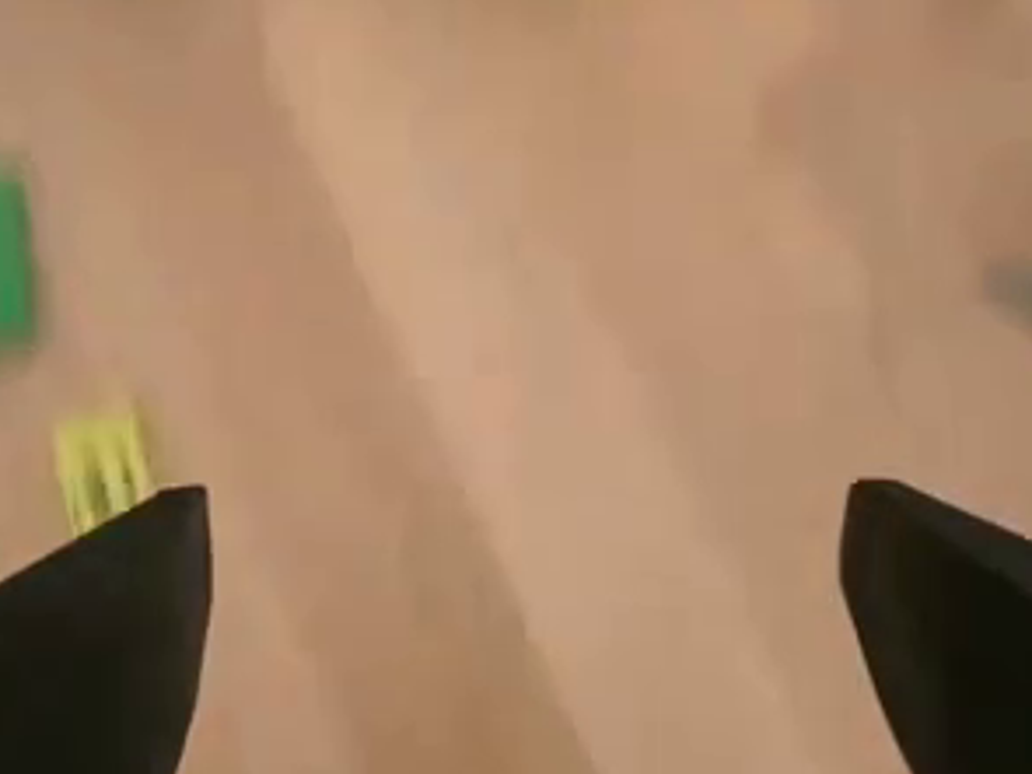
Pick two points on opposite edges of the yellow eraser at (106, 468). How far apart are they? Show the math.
Physical size: about 2.3 cm
Opposite edges: (57, 480), (149, 459)
Size in the image = sqrt((149 - 57)^2 + (480 - 459)^2) = 94 px
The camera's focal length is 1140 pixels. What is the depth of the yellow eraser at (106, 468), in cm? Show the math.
Depth = focal length * physical size / size in the image = 1140 * 2.3 / 94 = 27.9 cm
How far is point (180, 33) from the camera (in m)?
0.31
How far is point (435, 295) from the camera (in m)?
0.28
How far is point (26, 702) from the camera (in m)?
0.07
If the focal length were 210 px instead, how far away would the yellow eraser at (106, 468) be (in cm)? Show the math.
Depth = focal length * physical size / size in the image = 210 * 2.3 / 94 = 5.1 cm
